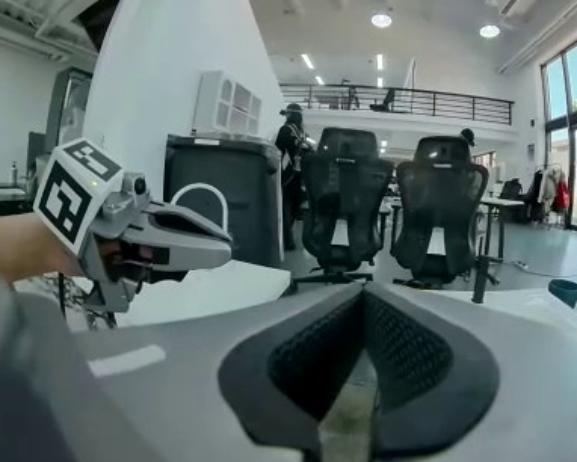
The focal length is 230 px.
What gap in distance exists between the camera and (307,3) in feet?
14.371

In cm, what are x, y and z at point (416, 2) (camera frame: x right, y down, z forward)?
(275.8, -561.1, 317.2)

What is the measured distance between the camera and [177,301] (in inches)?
29.04

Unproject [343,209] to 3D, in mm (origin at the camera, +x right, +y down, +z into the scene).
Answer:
(312, -120, 1296)

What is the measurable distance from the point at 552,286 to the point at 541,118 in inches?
219.81

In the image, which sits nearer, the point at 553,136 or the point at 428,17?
the point at 553,136

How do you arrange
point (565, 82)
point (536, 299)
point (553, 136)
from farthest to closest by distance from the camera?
point (553, 136) > point (565, 82) > point (536, 299)

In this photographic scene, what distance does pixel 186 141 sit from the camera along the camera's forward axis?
1.090m

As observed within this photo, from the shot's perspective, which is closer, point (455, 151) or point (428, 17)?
point (455, 151)

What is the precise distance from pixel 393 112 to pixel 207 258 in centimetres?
614.2

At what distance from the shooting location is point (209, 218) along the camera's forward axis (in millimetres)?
1193

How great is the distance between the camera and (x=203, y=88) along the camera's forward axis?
223.1 centimetres

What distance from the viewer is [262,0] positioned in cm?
442.5

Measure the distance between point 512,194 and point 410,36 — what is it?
5029mm

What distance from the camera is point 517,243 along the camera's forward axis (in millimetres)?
2333

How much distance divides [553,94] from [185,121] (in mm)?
7317

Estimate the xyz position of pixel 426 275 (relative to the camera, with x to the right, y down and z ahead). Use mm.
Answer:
(752, 291, 1155)

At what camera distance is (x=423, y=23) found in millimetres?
3593

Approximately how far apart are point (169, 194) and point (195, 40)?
1866mm

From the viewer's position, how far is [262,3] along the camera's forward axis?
4.492m

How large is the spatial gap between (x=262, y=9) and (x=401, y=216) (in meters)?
7.045

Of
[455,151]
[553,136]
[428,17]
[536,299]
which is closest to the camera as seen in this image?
[536,299]
